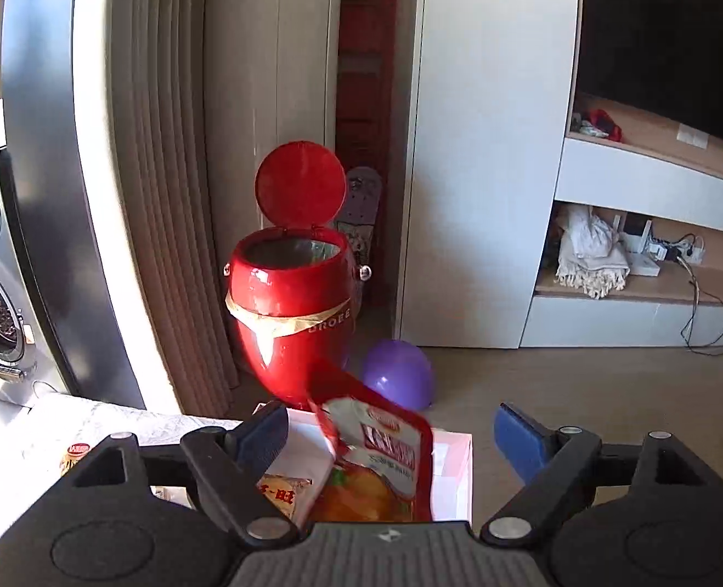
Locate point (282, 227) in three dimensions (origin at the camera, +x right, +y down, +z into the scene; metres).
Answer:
(-0.168, -0.142, 0.858)

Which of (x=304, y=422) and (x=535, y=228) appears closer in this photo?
(x=304, y=422)

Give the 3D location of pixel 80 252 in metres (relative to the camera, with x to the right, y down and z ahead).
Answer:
(-0.605, -0.094, 0.730)

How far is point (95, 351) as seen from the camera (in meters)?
0.882

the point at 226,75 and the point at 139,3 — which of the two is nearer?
the point at 139,3

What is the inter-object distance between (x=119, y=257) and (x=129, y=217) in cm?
7.2

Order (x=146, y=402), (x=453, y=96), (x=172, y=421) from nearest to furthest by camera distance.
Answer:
1. (x=172, y=421)
2. (x=146, y=402)
3. (x=453, y=96)

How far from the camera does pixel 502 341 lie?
1.366 meters

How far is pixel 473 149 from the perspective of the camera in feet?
3.469

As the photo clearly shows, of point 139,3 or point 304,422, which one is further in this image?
point 139,3

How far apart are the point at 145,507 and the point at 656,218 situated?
191.8 centimetres

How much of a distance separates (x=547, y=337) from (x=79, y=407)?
54.43 inches

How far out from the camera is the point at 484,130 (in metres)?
1.028

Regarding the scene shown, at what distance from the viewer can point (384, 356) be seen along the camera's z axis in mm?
1075

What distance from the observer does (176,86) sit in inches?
27.65

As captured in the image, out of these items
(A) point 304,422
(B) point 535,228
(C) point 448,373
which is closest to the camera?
(A) point 304,422

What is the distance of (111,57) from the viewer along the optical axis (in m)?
0.466

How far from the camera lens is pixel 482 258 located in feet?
3.992

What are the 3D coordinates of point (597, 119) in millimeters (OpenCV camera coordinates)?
(729, -559, 1052)

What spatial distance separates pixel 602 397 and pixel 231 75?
1431 mm

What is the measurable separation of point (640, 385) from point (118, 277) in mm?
1564

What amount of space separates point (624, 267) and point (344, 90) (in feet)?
3.780

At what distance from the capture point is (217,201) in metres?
0.972
